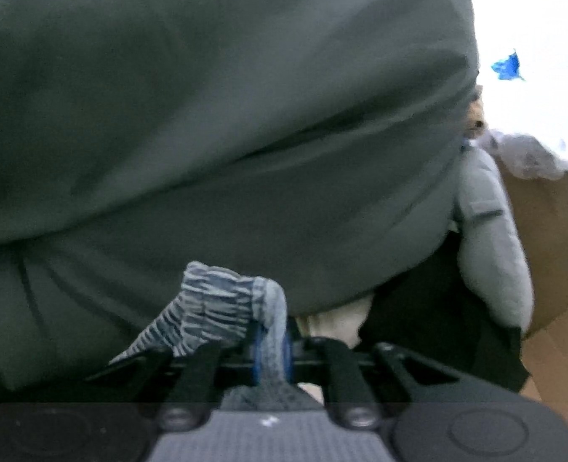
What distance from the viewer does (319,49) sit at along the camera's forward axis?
0.176m

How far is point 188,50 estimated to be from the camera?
14.5cm

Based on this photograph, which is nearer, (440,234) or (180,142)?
(180,142)

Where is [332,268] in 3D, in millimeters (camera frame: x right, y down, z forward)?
(47, 36, 300)

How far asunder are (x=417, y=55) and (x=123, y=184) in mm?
239

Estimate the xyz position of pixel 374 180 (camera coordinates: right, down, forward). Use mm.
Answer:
(80, -45, 267)

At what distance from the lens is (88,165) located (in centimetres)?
15.4

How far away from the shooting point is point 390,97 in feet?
0.727

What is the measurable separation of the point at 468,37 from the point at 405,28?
11.0cm

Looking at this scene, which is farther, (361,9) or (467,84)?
(467,84)

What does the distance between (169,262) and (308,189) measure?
0.118 m

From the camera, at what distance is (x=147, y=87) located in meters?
0.146

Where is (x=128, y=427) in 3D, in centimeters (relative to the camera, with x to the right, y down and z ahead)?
(-3.1, 3.9, 4.7)

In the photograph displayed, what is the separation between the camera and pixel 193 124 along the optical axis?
0.169 m

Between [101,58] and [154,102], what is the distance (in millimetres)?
41

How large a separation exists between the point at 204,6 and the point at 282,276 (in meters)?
0.221

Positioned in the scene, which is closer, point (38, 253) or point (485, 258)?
point (38, 253)

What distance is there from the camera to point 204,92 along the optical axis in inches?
6.37

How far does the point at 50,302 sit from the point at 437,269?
417mm

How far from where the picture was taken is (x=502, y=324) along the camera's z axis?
0.340m

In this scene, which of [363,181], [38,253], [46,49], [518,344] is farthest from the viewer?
[518,344]

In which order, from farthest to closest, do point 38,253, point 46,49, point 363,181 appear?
1. point 363,181
2. point 38,253
3. point 46,49

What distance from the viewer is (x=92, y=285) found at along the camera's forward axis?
0.631 feet
